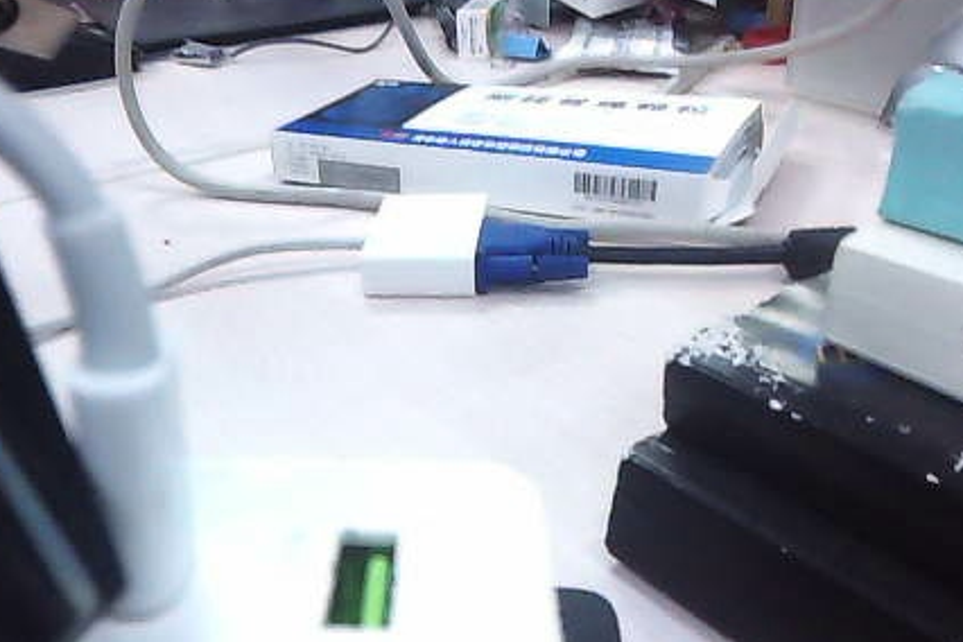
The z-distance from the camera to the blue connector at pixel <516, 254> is 0.345 meters.
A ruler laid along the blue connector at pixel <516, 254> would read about 0.037 meters.
